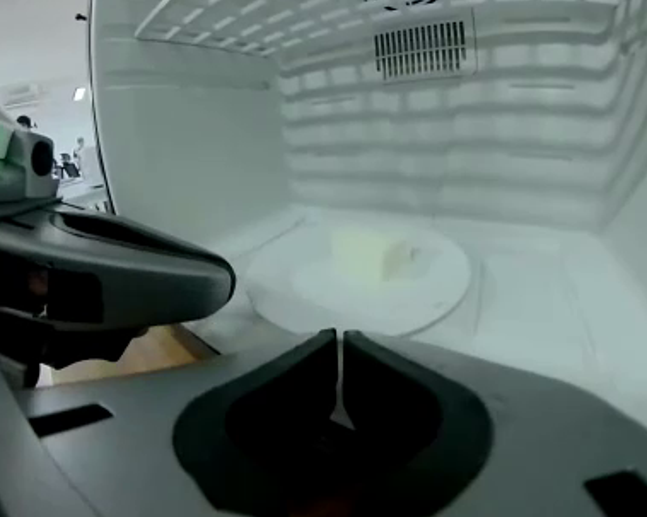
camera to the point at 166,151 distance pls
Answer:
About 20.7 centimetres from the camera.
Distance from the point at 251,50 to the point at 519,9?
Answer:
Estimated: 27.3 centimetres.
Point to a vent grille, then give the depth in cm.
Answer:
424,48, 17.8 centimetres
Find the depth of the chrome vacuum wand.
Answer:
I don't see a chrome vacuum wand.
